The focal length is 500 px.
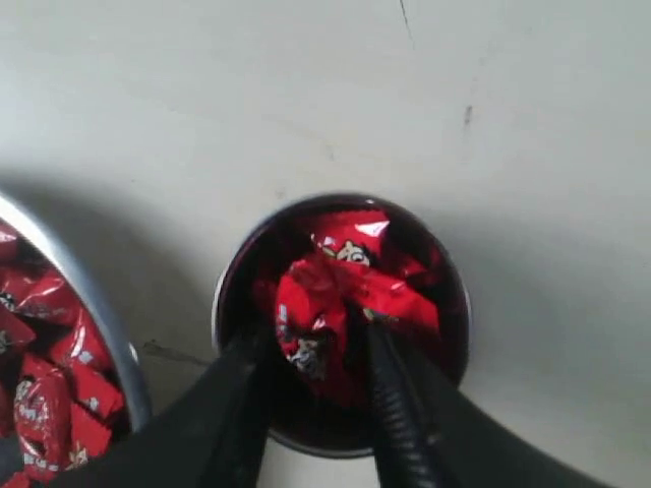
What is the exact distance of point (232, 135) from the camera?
205 millimetres

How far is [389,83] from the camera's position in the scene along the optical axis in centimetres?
20.3

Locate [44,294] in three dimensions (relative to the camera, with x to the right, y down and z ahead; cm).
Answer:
(-10.4, 2.6, 18.7)

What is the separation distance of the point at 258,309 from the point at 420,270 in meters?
0.047

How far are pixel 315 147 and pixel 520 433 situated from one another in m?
0.140

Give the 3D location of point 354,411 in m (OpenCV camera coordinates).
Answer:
(0.008, 0.050, 0.133)

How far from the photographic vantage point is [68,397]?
0.185 metres

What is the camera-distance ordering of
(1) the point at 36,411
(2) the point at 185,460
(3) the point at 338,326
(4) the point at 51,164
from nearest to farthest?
(2) the point at 185,460 < (3) the point at 338,326 < (1) the point at 36,411 < (4) the point at 51,164

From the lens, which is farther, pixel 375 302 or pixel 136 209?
pixel 136 209

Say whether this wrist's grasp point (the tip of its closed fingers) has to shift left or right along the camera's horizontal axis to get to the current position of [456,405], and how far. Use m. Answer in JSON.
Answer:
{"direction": "right", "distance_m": 0.022}

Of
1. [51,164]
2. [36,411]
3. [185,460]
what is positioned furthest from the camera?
[51,164]

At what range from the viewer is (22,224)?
0.171m

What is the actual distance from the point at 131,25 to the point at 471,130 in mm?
145

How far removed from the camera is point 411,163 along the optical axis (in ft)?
0.666

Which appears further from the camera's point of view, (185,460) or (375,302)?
(375,302)

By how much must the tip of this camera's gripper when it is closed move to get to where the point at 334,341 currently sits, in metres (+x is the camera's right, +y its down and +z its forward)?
(0.003, -0.002, 0.006)

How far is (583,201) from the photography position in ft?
0.658

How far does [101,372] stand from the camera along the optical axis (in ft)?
0.593

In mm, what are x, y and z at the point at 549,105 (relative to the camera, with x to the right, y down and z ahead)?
(90, -47, 201)

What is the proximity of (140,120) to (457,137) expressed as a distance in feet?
0.423

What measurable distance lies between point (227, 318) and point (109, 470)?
69mm

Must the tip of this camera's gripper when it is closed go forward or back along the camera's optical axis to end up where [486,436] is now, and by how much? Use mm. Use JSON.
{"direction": "back", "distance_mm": 49}

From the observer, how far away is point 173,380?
0.671 ft

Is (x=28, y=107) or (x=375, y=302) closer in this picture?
(x=375, y=302)

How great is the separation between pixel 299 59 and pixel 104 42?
81mm

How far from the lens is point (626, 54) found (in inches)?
7.90

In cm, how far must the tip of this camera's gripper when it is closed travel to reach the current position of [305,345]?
0.8
